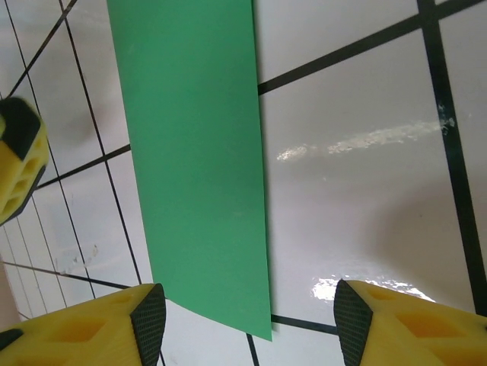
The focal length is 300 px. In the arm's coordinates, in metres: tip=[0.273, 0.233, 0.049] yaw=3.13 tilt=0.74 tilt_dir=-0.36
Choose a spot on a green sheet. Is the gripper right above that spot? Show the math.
Green sheet: at (185, 52)
Going straight down, the gripper lands at: (309, 255)
Offset right in the picture ≈ -0.064 m
Offset up in the picture ≈ 0.083 m
Picture right, in the arm's axes = (cos(yaw), sin(yaw)) = (cos(3.13), sin(3.13)) = (-1.000, 0.012)
Picture up, in the arm's axes = (-sin(yaw), cos(yaw)) = (-0.012, -1.000)
Move = offset right × picture right + offset up × picture up = -0.064 × (-1.000, 0.012) + 0.083 × (-0.012, -1.000) = (0.063, -0.084) m
New position = tip + move = (0.273, 0.233) + (0.063, -0.084) = (0.336, 0.149) m
Length of the move = √(0.063² + (-0.084)²) = 0.105 m
Lined up (within 0.02 m)? 0.105 ≥ 0.02, so no
